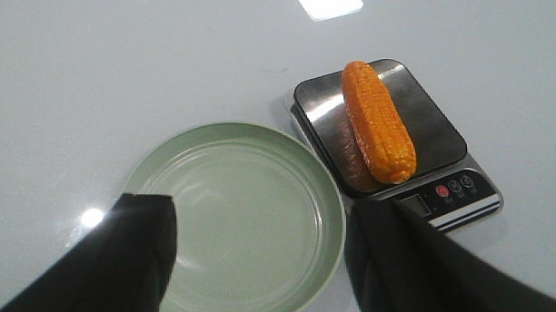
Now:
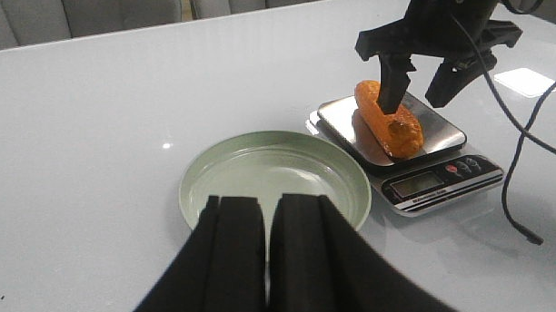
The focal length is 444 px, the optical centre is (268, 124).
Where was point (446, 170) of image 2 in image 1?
[436, 194]
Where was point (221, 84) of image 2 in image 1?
[181, 27]
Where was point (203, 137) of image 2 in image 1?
[154, 114]
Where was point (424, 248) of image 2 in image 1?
hidden
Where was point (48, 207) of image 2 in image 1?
out of view
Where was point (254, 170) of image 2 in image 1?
[213, 174]
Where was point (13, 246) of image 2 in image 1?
out of view
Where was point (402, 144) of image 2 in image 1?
[390, 173]
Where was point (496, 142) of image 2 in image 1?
[497, 140]
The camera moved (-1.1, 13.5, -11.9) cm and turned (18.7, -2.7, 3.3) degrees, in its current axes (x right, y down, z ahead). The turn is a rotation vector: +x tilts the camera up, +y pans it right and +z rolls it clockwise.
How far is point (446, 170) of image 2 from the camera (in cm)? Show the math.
Same point in image 1: (436, 194)
Lens distortion: small
With the camera's turn undone = (436, 194) rotated by (-18.7, 2.7, -3.3) degrees = (490, 348)
Disparity in y = 348 - 170 = 178 px
Pixels from centre = 348 - 124 = 224 px
Depth = (focal length * move down - pixels from centre * move ahead) / disparity = (444 * 13.5 - 224 * (-11.9)) / 178 = (5994 - (-2665.6)) / 178 = 8659.6 / 178 = 48.6 cm
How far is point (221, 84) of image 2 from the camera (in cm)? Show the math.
Same point in image 1: (181, 27)
Lens distortion: small
With the camera's turn undone = (181, 27) rotated by (-18.7, 2.7, -3.3) degrees = (203, 178)
Disparity in y = 178 - 84 = 94 px
Pixels from centre = 178 - 124 = 54 px
Depth = (focal length * move down - pixels from centre * move ahead) / disparity = (444 * 13.5 - 54 * (-11.9)) / 94 = (5994 - (-642.6)) / 94 = 6636.6 / 94 = 70.6 cm
